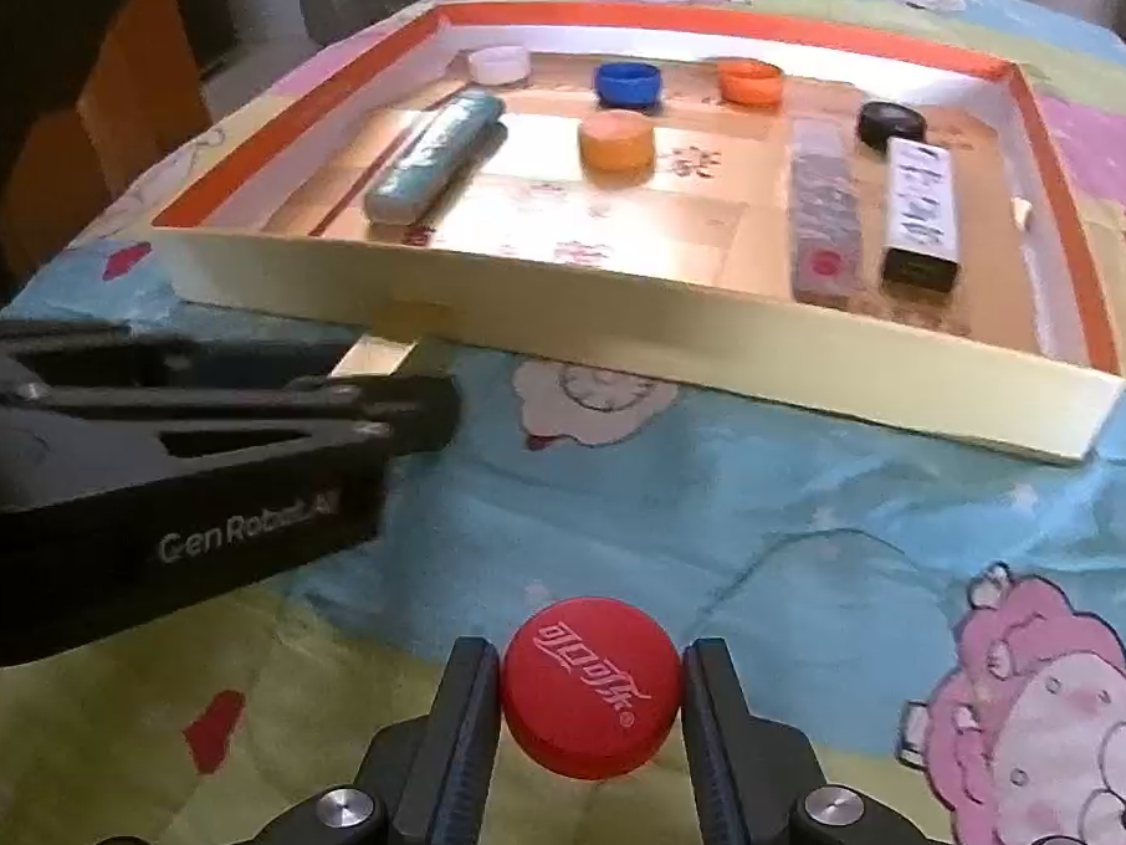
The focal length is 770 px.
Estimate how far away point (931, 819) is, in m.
0.125
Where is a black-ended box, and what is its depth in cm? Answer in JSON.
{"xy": [922, 215], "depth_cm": 22.8}
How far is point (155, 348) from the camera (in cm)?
16.0
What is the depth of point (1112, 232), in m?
0.252
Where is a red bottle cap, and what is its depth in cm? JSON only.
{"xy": [593, 687], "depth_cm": 11.4}
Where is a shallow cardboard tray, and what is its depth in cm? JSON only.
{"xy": [612, 327], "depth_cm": 19.5}
